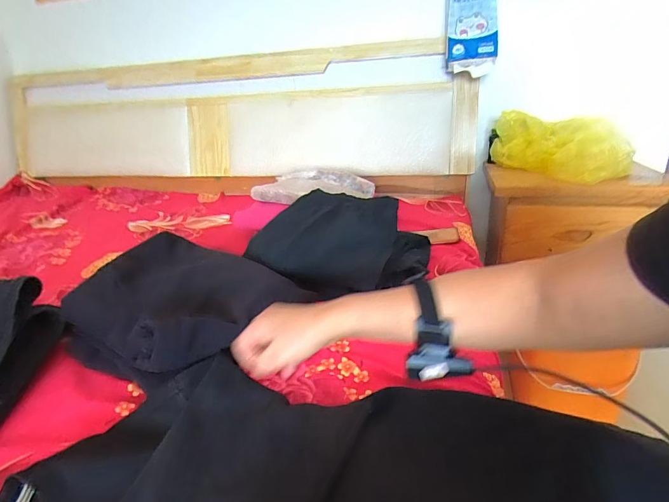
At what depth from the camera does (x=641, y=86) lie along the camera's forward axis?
4.492 ft

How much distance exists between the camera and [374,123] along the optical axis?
3.744ft

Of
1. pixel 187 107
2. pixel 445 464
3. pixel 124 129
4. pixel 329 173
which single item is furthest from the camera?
pixel 124 129

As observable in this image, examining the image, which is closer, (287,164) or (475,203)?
(475,203)

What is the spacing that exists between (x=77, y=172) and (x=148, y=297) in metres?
1.399

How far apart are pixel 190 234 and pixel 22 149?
1.091 meters

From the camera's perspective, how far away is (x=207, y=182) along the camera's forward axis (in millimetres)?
1398

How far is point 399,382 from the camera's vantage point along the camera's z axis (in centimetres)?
53.3

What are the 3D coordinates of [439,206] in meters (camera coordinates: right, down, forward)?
(0.313, -0.133, 1.166)

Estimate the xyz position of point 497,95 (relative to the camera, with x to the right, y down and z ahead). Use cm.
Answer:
(47.7, -45.6, 115.2)

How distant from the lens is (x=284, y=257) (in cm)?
74.8

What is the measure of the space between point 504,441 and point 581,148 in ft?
2.842

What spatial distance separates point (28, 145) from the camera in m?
1.609

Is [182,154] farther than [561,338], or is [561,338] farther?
[182,154]

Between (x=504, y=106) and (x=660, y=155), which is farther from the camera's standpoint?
(x=660, y=155)

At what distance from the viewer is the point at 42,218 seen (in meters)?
1.321

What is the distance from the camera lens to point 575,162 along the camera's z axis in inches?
36.95

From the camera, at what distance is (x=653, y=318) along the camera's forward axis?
0.912 ft

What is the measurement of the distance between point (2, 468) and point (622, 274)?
2.129ft

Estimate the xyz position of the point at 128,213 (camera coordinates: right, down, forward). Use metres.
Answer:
(-0.712, -0.130, 1.353)

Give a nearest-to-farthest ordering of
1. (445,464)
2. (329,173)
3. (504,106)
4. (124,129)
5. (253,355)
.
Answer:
(445,464) < (253,355) < (329,173) < (504,106) < (124,129)

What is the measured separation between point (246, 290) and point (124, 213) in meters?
0.900

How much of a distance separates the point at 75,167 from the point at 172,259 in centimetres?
129.9
